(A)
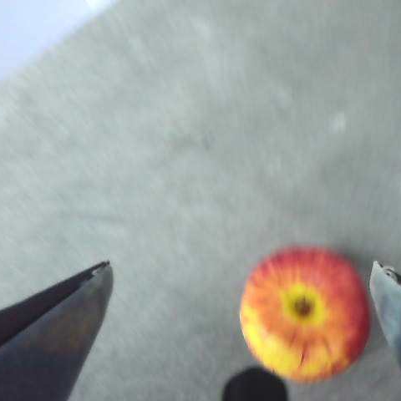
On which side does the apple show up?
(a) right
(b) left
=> a
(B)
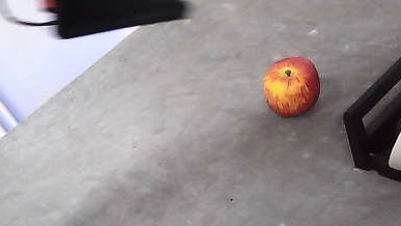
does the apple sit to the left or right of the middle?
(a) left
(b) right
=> b
